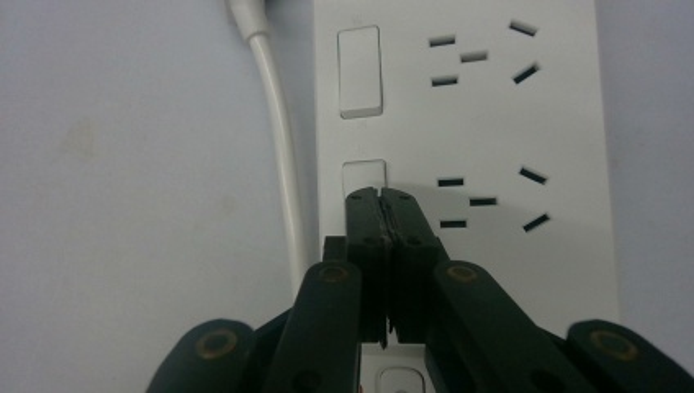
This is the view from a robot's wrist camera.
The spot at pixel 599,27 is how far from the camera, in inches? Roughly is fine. The spot at pixel 599,27 sits about 5 inches away.
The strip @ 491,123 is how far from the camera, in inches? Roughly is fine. The strip @ 491,123 sits about 4 inches away.
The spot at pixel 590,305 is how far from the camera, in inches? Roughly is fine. The spot at pixel 590,305 sits about 4 inches away.
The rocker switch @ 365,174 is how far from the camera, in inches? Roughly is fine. The rocker switch @ 365,174 sits about 5 inches away.
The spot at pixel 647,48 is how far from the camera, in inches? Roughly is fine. The spot at pixel 647,48 sits about 5 inches away.
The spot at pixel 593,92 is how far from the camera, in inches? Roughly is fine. The spot at pixel 593,92 sits about 4 inches away.
